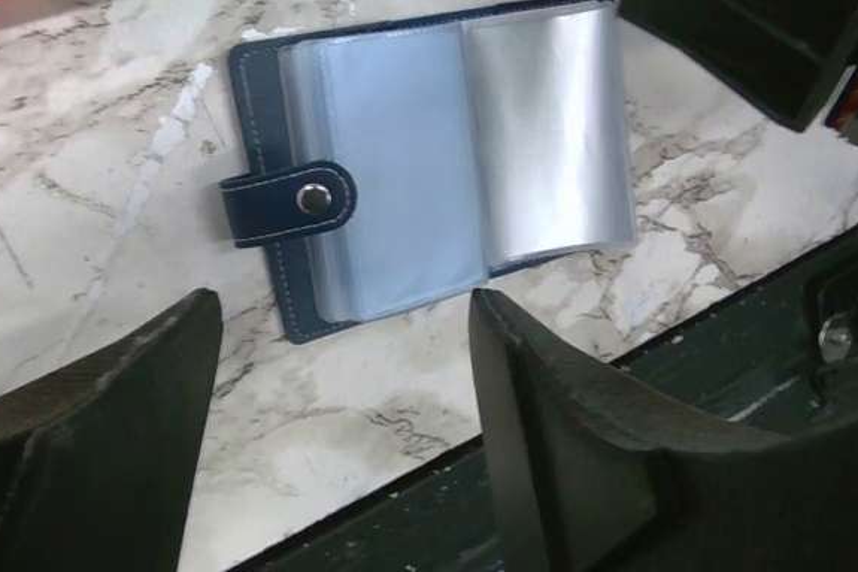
<question>Looking at the card holder, how wide is it?</question>
<answer>about 9.9 cm</answer>
<question>In this picture, how far from the camera is the card holder?</question>
<answer>about 22.3 cm</answer>
